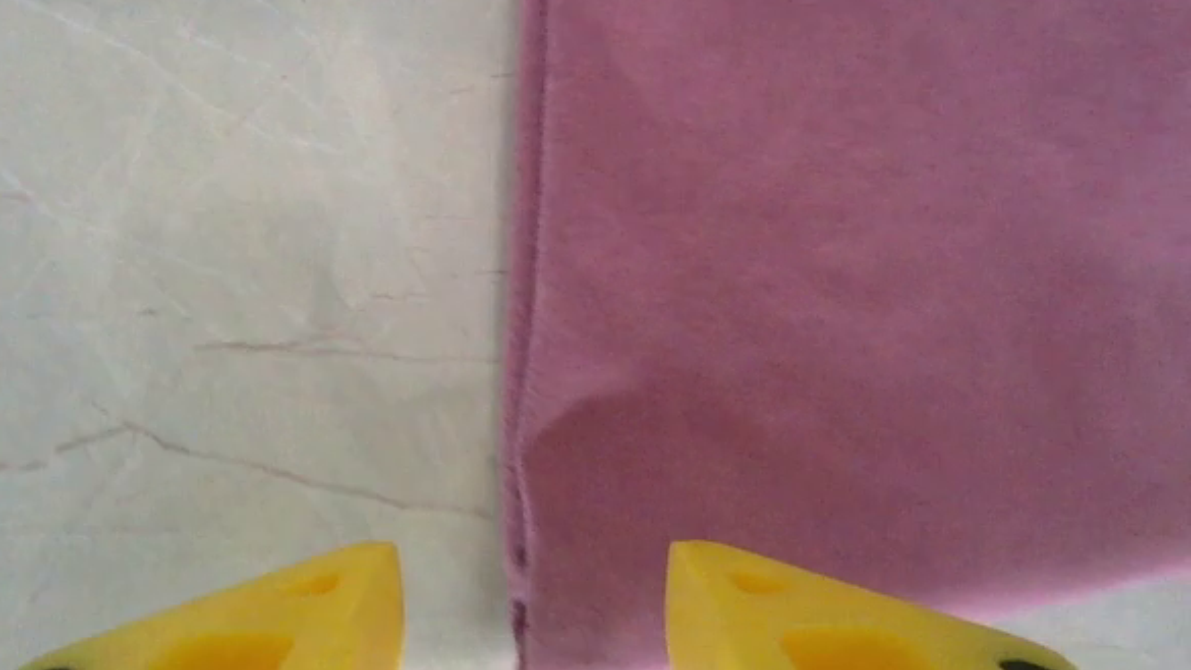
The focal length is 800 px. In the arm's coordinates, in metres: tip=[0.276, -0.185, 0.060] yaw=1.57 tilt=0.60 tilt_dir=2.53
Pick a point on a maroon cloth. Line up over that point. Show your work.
Maroon cloth: at (849, 320)
Going straight down, the gripper lands at: (437, 499)
Error right in the picture ≈ 0.085 m
Error up in the picture ≈ 0.029 m
Picture right, in the arm's axes = (cos(yaw), sin(yaw)) = (cos(1.57), sin(1.57)) = (0.001, 1.000)
Picture up, in the arm's axes = (-sin(yaw), cos(yaw)) = (-1.000, 0.001)
Move = error right · picture right + error up · picture up = 0.085 · (0.001, 1.000) + 0.029 · (-1.000, 0.001) = (-0.029, 0.085) m
Goal = tip + move = (0.276, -0.185) + (-0.029, 0.085) = (0.247, -0.100) m
Distance to move = √((-0.029)² + 0.085²) = 0.090 m
Lined up before moving (within 0.02 m)? 0.090 ≥ 0.02, so no
